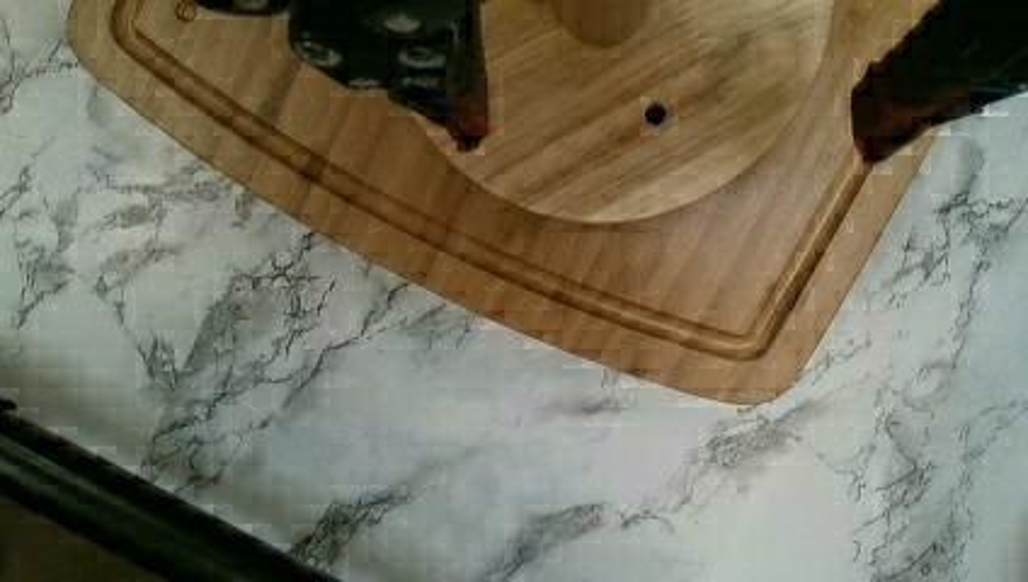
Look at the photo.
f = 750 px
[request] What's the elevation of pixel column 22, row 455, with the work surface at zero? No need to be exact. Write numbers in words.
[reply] Eight centimetres
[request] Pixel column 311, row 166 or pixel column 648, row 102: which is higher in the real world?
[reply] Pixel column 648, row 102
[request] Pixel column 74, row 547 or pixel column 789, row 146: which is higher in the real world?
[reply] Pixel column 74, row 547
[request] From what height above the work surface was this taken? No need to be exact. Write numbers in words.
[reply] Twenty-nine centimetres
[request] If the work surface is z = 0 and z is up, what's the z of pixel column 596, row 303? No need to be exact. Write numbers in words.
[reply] Two centimetres
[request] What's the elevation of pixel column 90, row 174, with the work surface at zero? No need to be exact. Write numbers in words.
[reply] Zero centimetres
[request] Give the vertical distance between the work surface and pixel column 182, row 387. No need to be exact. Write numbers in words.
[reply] Zero centimetres
